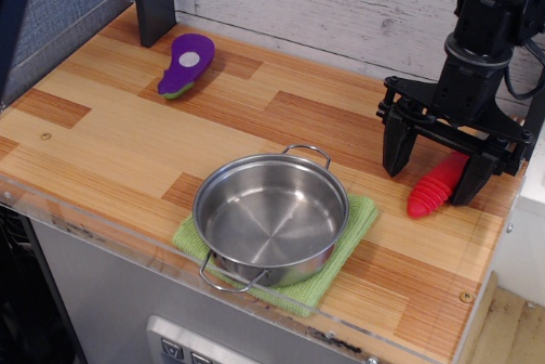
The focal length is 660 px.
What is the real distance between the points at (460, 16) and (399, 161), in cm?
12.1
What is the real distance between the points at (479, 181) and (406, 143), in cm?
5.9
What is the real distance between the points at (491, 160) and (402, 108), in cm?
6.9
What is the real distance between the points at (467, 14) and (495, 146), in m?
0.089
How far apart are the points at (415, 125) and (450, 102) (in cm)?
3.7
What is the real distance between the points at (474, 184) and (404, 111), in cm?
6.7
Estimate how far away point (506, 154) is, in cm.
42.9
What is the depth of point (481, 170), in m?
0.427
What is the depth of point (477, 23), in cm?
38.2
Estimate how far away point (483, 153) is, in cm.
42.2
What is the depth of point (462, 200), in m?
0.450
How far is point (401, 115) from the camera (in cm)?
44.5
